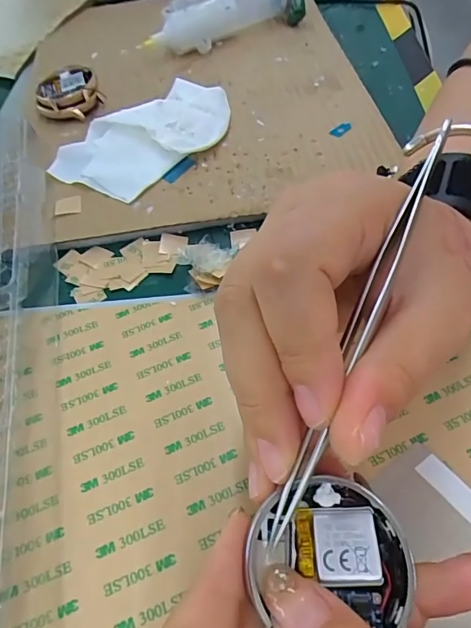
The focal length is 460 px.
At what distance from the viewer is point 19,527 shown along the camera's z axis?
180 mm

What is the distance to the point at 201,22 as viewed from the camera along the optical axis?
36.9 cm

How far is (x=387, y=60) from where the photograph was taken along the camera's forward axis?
1.214 feet

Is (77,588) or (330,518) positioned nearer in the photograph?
(330,518)

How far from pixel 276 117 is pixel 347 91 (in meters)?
0.062

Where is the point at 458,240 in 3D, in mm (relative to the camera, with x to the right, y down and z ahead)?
(69, -23, 145)

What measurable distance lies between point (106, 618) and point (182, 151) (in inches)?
9.47

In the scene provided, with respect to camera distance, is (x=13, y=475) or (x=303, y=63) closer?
(x=13, y=475)

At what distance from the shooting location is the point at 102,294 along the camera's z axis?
24.7 centimetres

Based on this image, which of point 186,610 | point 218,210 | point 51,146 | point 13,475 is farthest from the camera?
point 51,146

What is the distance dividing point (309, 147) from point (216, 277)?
0.117 m

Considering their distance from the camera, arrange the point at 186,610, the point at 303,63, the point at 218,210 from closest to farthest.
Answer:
the point at 186,610 < the point at 218,210 < the point at 303,63

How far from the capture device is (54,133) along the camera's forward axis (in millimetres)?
327

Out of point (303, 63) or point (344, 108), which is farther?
point (303, 63)

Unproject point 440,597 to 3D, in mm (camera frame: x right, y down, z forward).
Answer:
(54, 74, 121)

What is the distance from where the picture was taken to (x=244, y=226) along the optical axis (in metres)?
0.269

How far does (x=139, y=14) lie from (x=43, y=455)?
435mm

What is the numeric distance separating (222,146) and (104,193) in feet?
0.265

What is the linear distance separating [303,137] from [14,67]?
295 mm

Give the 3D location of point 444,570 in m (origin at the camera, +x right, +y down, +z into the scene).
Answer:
(0.056, 0.069, 0.124)

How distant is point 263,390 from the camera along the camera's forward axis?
0.123m

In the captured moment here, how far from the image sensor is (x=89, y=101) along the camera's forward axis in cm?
32.7

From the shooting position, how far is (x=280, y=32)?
1.300 ft
